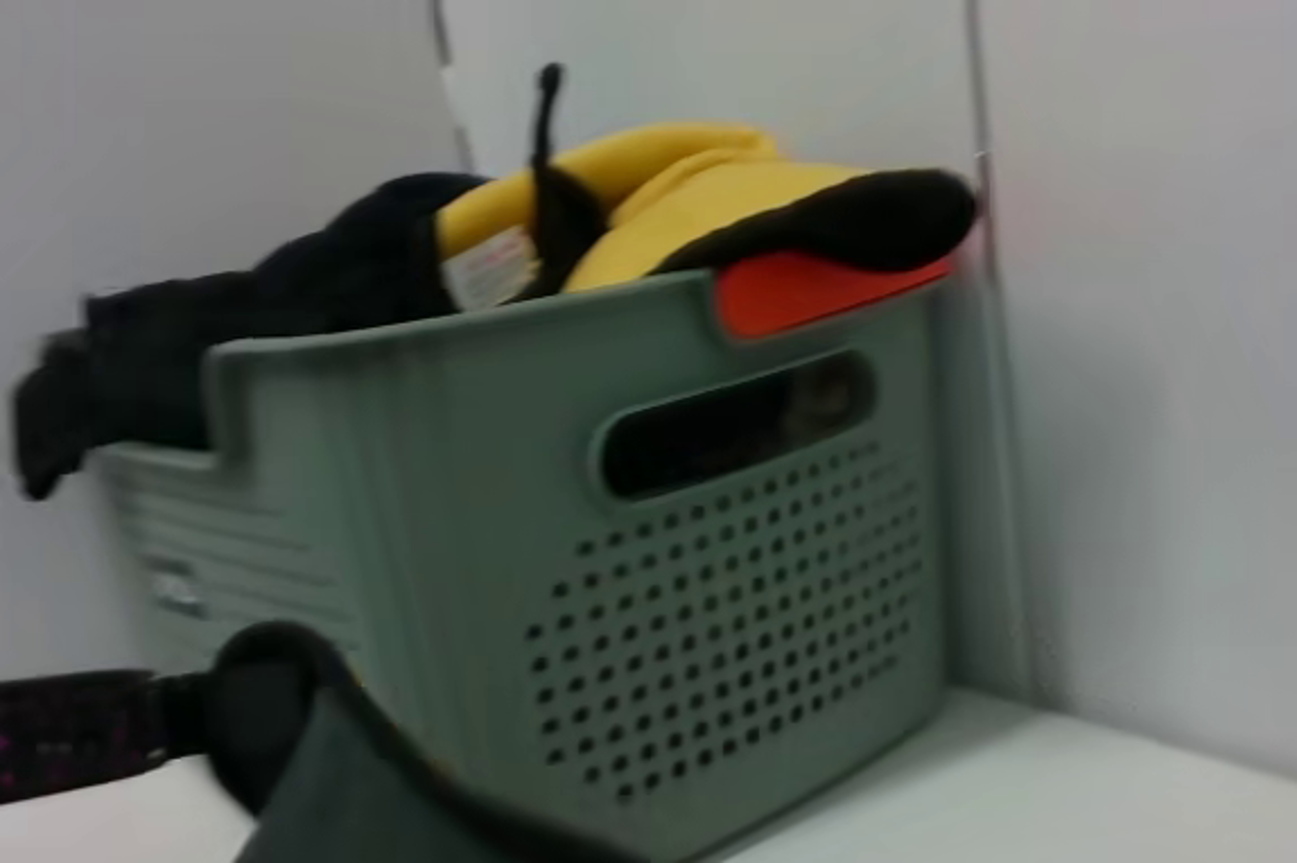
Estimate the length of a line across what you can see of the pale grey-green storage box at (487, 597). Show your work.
Actual size: about 31.2 cm
Opposite edges: (164, 648), (939, 528)
Size in the image = sqrt((939 - 164)^2 + (648 - 528)^2) = 784 px
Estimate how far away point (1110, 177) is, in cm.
46.7
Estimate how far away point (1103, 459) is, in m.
0.505
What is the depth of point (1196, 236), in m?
0.448
